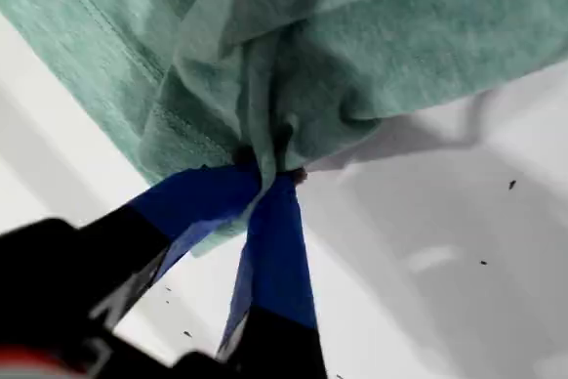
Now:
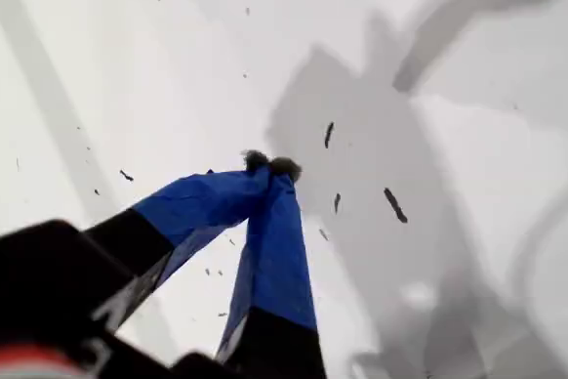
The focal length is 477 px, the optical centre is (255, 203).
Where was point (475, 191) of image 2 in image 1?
out of view
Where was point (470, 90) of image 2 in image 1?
out of view
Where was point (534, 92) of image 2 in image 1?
out of view
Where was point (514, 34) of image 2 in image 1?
out of view
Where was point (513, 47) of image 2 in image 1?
out of view
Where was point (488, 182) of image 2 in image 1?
out of view
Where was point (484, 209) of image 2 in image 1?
out of view
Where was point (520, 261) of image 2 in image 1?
out of view
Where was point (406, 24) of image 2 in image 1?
out of view
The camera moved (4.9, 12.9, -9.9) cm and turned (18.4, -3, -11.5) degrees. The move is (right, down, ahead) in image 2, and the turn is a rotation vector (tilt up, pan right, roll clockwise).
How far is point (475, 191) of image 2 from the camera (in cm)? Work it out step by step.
Same point in image 1: out of view, so can't triangulate
Depth ≈ 16.5 cm
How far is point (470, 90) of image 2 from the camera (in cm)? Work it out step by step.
Same point in image 1: out of view, so can't triangulate
Depth ≈ 15.6 cm
